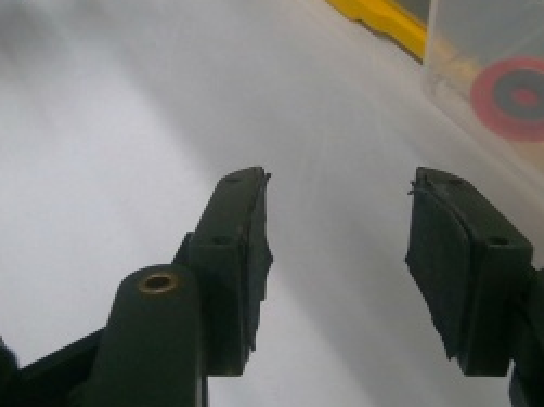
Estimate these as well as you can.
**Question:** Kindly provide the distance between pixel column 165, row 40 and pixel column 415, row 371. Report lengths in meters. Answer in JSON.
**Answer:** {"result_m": 0.267}

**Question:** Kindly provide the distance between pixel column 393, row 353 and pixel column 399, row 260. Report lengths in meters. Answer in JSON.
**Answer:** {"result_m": 0.047}

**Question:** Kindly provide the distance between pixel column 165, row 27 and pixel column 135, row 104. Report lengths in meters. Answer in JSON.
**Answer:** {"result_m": 0.071}

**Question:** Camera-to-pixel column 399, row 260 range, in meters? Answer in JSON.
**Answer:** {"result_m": 0.239}

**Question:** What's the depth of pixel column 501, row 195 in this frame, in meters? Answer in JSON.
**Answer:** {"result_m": 0.247}

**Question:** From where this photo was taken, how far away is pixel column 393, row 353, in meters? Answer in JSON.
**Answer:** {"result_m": 0.220}

